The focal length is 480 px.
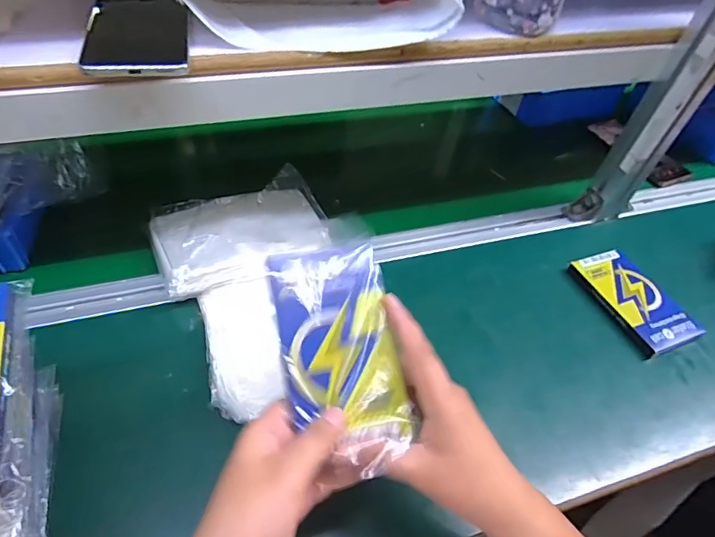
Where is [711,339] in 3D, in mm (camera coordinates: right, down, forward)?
(390, 79, 553)

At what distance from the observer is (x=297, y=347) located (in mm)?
314

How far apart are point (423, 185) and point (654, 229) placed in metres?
0.50

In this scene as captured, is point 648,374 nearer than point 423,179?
Yes

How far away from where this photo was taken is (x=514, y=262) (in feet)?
1.99

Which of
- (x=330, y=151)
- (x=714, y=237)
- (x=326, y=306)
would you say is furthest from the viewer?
(x=330, y=151)

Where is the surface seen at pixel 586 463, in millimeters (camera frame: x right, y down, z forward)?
(202, 173, 433)

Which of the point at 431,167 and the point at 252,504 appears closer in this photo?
the point at 252,504

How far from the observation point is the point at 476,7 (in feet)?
1.60

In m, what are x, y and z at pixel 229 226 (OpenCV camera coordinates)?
(-0.142, -0.047, 0.531)

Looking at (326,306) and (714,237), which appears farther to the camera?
(714,237)

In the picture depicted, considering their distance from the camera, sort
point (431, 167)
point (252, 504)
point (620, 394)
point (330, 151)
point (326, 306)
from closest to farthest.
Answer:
point (252, 504) < point (326, 306) < point (620, 394) < point (330, 151) < point (431, 167)

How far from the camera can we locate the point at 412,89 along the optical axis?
46.1 cm

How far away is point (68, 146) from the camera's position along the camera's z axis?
449 millimetres

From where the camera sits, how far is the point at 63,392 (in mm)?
401

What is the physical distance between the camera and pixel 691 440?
18.46 inches

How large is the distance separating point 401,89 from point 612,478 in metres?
0.40

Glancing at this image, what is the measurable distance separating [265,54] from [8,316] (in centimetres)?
27.2

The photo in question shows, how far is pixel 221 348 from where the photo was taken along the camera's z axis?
0.45 meters

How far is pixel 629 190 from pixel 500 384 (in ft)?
1.12

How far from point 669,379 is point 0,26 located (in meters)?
0.68

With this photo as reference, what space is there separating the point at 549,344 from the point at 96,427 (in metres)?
0.45

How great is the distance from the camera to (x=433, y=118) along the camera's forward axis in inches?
37.73
